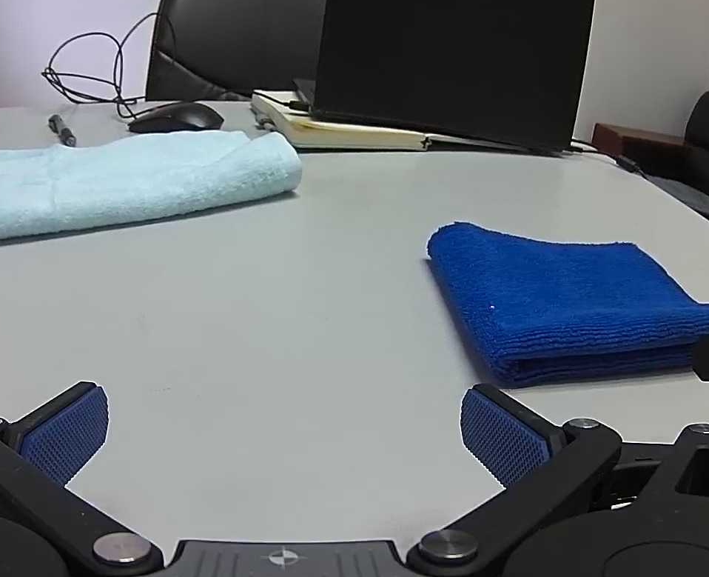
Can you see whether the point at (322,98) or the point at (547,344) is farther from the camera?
The point at (322,98).
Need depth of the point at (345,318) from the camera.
About 27.5 centimetres.
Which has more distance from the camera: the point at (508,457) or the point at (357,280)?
The point at (357,280).
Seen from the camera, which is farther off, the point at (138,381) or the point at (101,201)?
The point at (101,201).
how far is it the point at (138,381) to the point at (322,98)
About 39.2 centimetres.
